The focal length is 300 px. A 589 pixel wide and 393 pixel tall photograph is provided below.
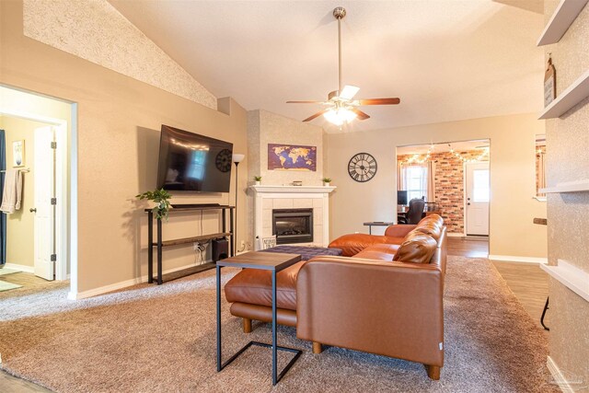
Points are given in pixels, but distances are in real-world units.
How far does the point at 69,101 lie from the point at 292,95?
10.6 feet

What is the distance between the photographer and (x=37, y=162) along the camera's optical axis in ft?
13.7

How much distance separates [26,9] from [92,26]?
66 centimetres

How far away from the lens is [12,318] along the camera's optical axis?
2.67 m

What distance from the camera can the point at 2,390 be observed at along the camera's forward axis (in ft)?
5.55

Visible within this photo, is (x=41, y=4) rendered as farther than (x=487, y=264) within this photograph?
No

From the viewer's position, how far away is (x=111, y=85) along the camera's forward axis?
3.55 m

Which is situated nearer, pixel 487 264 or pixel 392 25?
pixel 392 25

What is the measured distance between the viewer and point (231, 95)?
530cm

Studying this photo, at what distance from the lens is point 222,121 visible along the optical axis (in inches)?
206

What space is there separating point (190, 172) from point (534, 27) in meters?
4.50

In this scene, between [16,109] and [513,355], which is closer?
[513,355]

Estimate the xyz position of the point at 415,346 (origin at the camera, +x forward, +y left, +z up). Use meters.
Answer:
(1.67, -0.67, -0.84)

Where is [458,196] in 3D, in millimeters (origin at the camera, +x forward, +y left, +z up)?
(8641, -4754, 0)

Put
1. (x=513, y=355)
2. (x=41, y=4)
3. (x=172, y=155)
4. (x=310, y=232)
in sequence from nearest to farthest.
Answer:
(x=513, y=355) < (x=41, y=4) < (x=172, y=155) < (x=310, y=232)

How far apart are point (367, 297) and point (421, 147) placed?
7.06m

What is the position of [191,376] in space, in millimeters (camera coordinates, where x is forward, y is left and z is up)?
(1762, 605, -1064)

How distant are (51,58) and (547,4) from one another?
4.15 meters

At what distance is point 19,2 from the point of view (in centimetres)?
279

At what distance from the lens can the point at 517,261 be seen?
5016 millimetres

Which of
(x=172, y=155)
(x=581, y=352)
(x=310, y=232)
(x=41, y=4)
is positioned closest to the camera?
(x=581, y=352)

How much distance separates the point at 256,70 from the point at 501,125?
4.32m

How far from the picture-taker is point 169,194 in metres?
3.96
